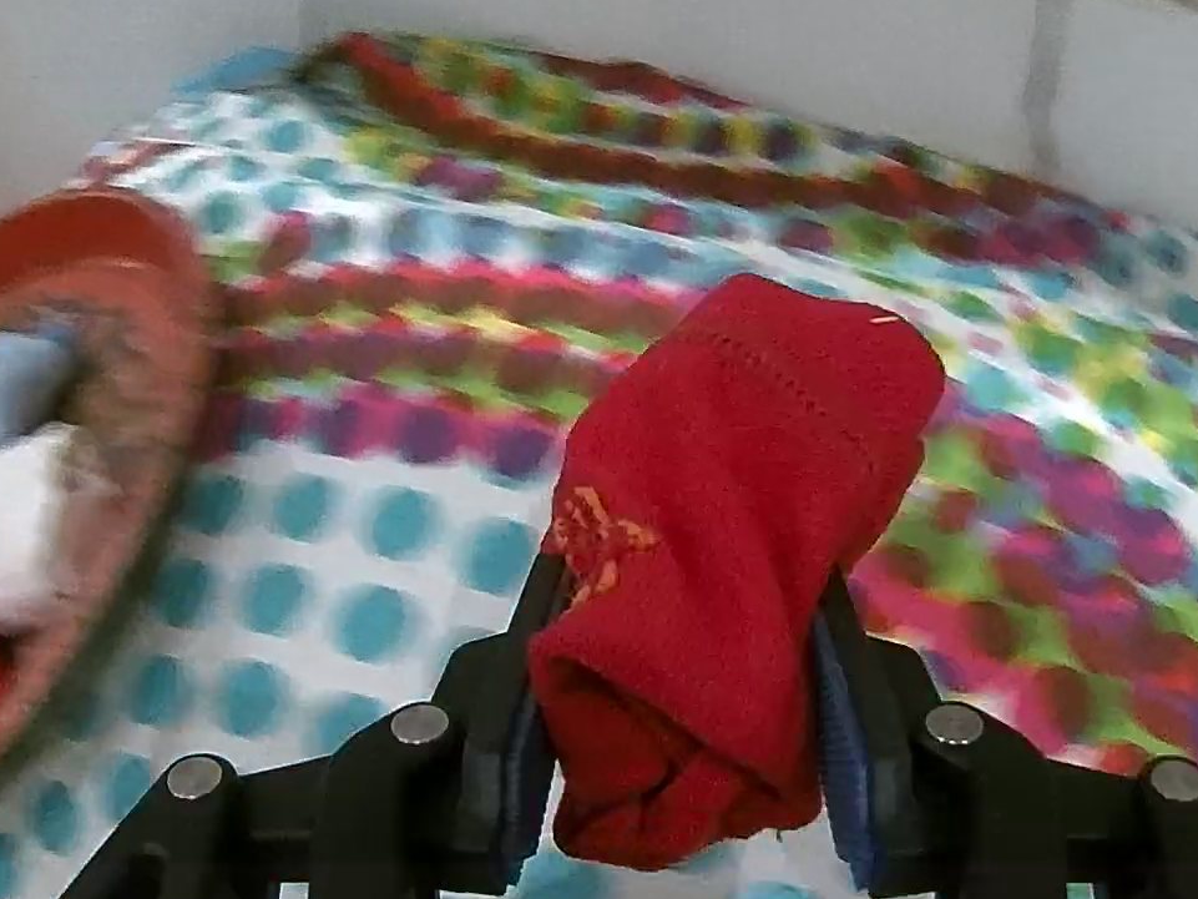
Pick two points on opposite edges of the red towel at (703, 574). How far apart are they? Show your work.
Real span ≈ 3.7 cm
Edge pixels: (549, 531), (814, 606)
Apparent span = √((814 - 549)² + (606 - 531)²) = 275 px
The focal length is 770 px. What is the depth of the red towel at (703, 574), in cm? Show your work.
Depth = focal length × real span / apparent span = 770 × 3.7 / 275 = 10.4 cm
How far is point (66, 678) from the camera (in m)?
0.172
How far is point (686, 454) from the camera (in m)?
0.105
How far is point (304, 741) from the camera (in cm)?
17.3
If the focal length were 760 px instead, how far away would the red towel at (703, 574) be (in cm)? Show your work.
Depth = focal length × real span / apparent span = 760 × 3.7 / 275 = 10.2 cm
